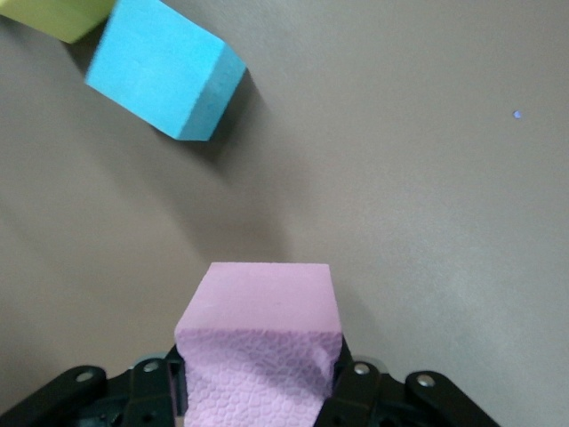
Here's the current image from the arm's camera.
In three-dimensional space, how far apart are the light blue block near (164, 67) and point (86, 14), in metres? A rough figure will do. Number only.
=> 0.09
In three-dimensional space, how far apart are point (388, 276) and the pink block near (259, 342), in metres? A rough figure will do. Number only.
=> 0.16
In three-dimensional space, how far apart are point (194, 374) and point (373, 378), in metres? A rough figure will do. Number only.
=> 0.06
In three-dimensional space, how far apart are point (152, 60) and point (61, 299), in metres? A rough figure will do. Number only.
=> 0.22
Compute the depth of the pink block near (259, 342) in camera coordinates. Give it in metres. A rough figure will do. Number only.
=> 0.12
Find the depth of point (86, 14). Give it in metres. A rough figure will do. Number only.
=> 0.23
